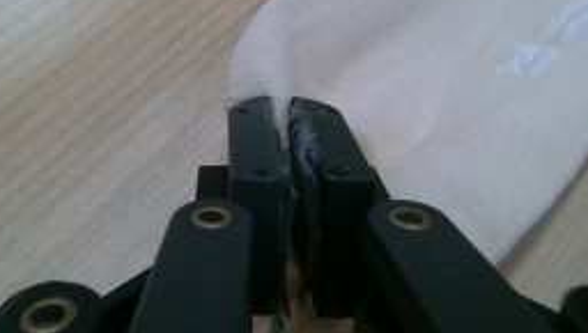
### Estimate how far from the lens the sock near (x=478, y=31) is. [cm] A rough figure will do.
Approximately 13 centimeters

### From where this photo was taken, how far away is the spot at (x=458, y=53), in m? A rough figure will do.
Approximately 0.13 meters

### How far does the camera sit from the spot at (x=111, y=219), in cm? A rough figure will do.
Approximately 11 centimeters

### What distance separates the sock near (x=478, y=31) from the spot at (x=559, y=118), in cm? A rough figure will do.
Approximately 3 centimeters

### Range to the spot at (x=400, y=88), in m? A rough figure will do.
Approximately 0.12 meters

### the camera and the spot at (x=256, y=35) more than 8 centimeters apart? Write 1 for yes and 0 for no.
1

